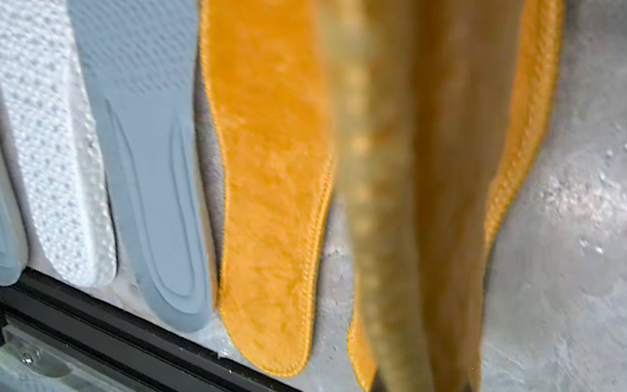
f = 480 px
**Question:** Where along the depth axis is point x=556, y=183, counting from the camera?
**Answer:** ~16.5 cm

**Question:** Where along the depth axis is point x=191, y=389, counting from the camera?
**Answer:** ~35.1 cm

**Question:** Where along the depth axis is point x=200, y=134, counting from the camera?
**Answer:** ~25.6 cm

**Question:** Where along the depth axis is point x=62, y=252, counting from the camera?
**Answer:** ~34.9 cm

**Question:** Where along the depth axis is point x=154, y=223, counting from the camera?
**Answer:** ~29.4 cm

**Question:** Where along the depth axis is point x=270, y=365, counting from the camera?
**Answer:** ~28.6 cm

